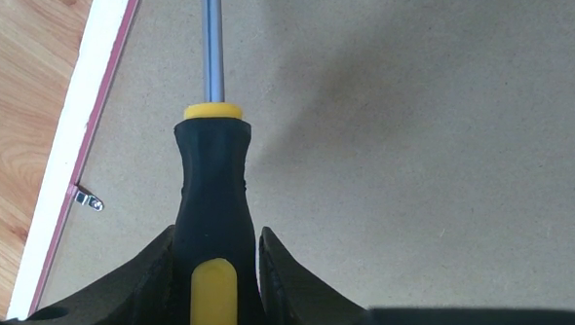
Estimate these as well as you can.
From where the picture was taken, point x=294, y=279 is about 9.5 centimetres away.
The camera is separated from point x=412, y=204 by 18.0 centimetres.
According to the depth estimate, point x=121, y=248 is 22.5 centimetres from the camera.
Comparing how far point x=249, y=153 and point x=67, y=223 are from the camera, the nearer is point x=249, y=153.
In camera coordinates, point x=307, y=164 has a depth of 18.2 centimetres.
